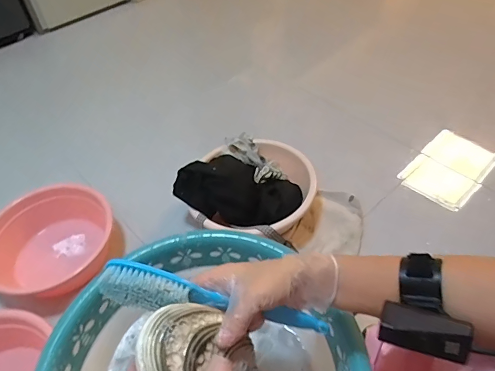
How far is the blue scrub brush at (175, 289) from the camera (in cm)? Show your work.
Edges: (100, 275), (331, 334)
Actual span across the view ~ 24.3 cm
Span in the image = sqrt((331 - 100)**2 + (334 - 275)**2) = 238 px
Focal length ~ 390 px
Distance from the camera = focal length * actual span / span in the image = 390 * 24.3 / 238 = 39.8 cm
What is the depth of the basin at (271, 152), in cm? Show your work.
Edges: (199, 160), (309, 160)
Actual span across the view ~ 27.5 cm
Span in the image = 309 - 199 = 110 px
Distance from the camera = focal length * actual span / span in the image = 390 * 27.5 / 110 = 97.5 cm
